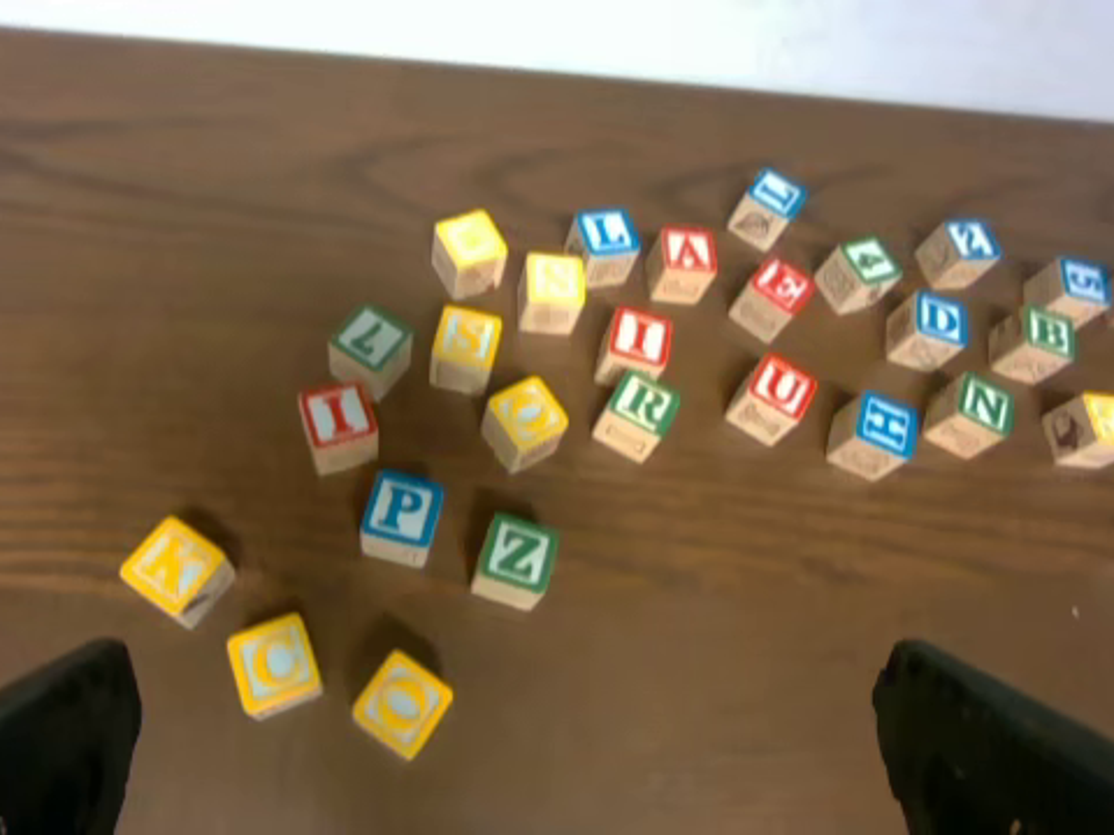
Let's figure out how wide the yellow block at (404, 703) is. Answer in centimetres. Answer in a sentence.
From the image, the width of the yellow block at (404, 703) is estimated at 3.0 centimetres.
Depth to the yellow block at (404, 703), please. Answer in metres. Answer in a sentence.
The yellow block at (404, 703) appears at a camera distance of 0.292 metres.
